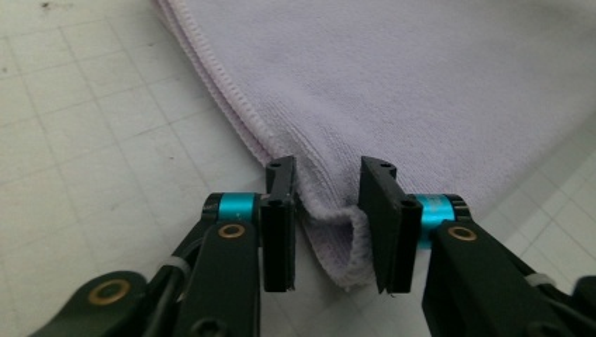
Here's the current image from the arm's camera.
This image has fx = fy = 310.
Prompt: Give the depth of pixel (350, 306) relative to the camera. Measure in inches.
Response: Around 3.9 inches.

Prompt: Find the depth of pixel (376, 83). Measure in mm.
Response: 149 millimetres, roughly.

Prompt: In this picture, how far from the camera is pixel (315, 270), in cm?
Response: Estimated at 9.4 centimetres.

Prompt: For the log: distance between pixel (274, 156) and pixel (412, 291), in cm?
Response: I'd say 6.2 centimetres.

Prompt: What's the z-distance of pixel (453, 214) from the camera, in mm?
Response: 77 millimetres from the camera.

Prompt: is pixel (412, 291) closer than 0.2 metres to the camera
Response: yes

